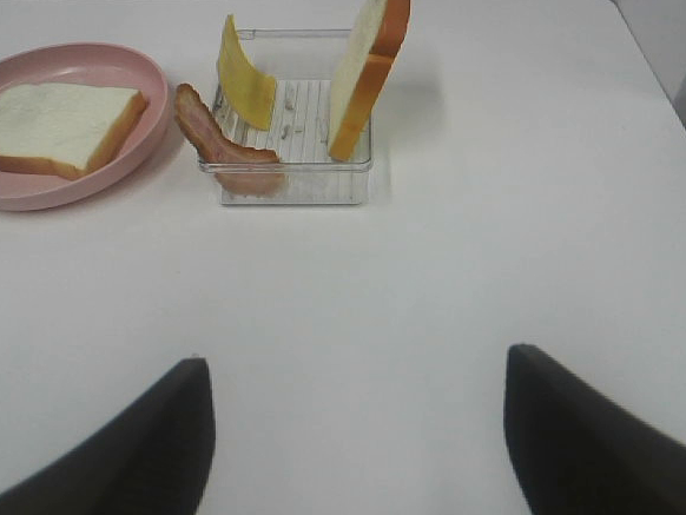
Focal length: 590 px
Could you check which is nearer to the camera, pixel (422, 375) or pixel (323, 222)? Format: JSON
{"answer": "pixel (422, 375)"}
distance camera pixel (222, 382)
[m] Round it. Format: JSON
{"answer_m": 0.38}
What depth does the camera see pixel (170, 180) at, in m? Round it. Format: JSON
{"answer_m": 0.49}
